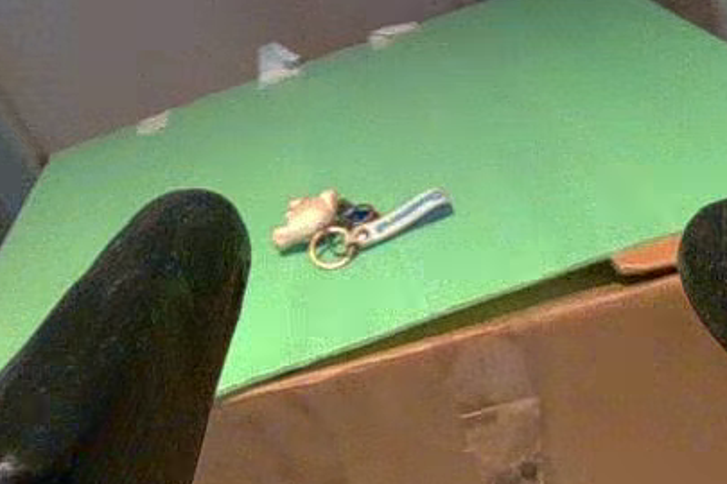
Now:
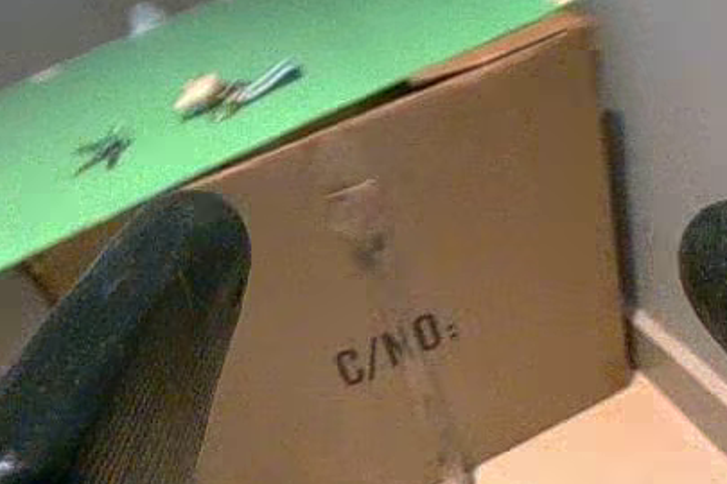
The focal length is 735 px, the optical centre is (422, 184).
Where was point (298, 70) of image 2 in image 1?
[451, 206]
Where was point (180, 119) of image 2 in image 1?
[279, 252]
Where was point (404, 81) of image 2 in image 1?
[608, 263]
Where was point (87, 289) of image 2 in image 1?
on the gripper
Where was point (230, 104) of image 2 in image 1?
[348, 245]
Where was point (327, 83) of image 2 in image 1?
[492, 238]
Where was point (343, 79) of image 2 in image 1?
[511, 237]
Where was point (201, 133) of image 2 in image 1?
[302, 287]
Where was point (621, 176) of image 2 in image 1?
out of view
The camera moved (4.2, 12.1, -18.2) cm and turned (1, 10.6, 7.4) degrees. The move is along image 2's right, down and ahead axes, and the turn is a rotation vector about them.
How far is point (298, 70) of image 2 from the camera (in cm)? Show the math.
Same point in image 1: (451, 206)
Lens distortion: small
Corrected for the turn = (451, 206) rotated by (-1, -10.6, -7.4) degrees = (318, 224)
Disparity in y = 224 - 70 = 154 px
Pixels from centre = 224 - 184 = 40 px
Depth = (focal length · move down - pixels from centre · move ahead) / disparity = (735 · 12.1 - 40 · (-18.2)) / 154 = (8893.5 - (-728)) / 154 = 9621.5 / 154 = 62.5 cm
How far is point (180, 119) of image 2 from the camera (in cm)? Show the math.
Same point in image 1: (279, 252)
Lens distortion: small
Corrected for the turn = (279, 252) rotated by (-1, -10.6, -7.4) degrees = (142, 297)
Disparity in y = 297 - 119 = 178 px
Pixels from centre = 297 - 184 = 113 px
Depth = (focal length · move down - pixels from centre · move ahead) / disparity = (735 · 12.1 - 113 · (-18.2)) / 178 = (8893.5 - (-2056.6)) / 178 = 10950.1 / 178 = 61.5 cm
